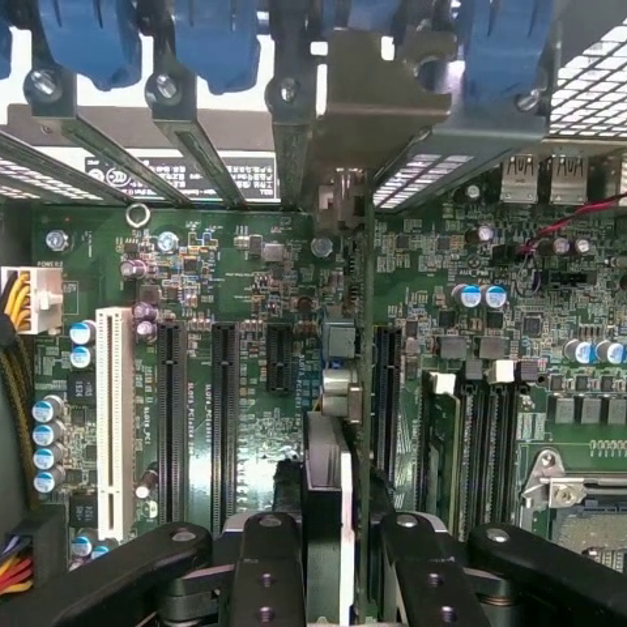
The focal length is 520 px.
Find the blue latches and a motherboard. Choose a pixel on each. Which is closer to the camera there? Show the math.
Blue latches: pixel (80, 32), depth ≈ 7.2 cm
Motherboard: pixel (614, 325), depth ≈ 20.1 cm
Depths: 7.2 < 20.1
Closer: blue latches
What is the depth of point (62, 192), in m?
0.167
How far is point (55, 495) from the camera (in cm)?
20.0
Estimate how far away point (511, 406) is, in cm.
19.8
